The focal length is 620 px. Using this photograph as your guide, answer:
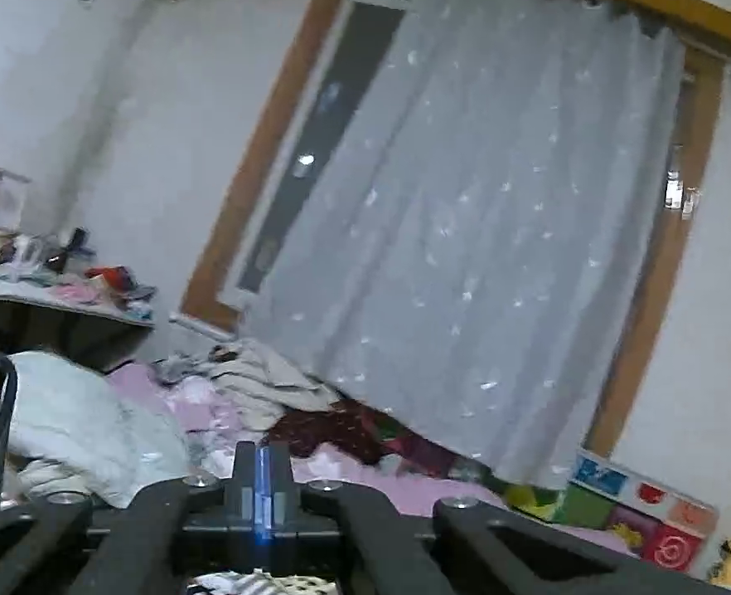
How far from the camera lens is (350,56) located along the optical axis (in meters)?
2.16

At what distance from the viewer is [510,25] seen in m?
1.92

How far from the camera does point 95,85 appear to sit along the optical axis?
7.416 feet

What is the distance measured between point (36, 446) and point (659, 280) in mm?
1703

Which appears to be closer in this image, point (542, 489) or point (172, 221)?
point (542, 489)

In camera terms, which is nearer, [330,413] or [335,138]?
[330,413]

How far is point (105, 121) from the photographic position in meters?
2.36

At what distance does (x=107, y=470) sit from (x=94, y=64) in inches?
73.71

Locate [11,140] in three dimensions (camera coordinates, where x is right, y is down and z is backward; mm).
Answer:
(-1280, -592, -1950)

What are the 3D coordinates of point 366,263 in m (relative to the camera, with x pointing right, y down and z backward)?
(0.004, -0.104, -1.909)

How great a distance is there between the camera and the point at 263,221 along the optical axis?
2.16 meters

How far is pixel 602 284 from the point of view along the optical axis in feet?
5.60

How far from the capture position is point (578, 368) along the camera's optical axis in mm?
1703

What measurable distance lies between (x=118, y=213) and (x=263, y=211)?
2.031 feet

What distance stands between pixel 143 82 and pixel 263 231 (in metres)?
0.88

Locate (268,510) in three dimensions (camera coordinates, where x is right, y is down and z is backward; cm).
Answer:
(-1.6, 3.7, -10.3)

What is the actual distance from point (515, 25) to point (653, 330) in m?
1.08

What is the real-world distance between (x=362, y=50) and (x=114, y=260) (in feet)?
4.07

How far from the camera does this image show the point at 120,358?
215.8cm

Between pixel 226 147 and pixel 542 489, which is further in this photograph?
pixel 226 147

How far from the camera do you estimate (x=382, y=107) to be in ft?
6.54
